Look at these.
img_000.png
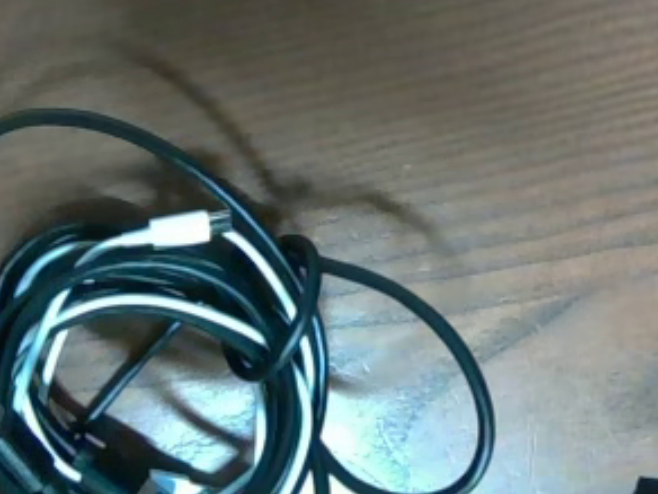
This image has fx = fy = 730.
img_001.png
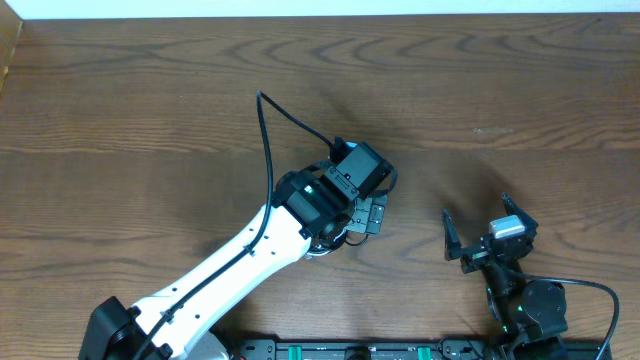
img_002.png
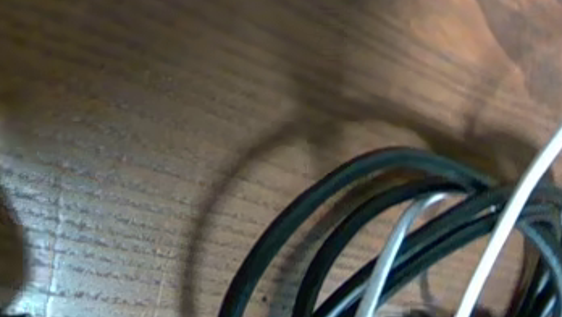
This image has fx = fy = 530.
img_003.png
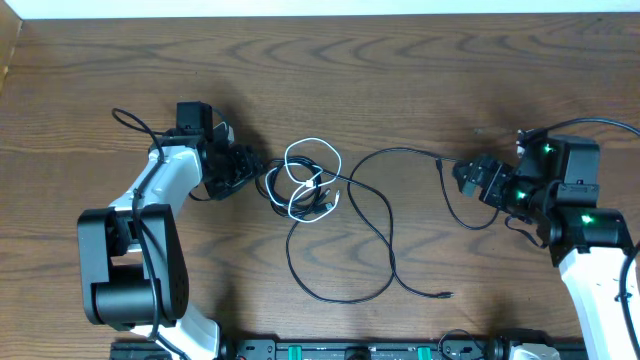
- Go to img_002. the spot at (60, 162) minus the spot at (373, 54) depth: -2.9 centimetres.
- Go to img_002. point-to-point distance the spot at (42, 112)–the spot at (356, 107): 6.9 centimetres.
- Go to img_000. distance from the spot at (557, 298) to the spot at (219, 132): 12.7 centimetres.
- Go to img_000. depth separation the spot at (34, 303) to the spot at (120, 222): 4.5 centimetres.
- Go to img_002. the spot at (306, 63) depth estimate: 11.3 centimetres.
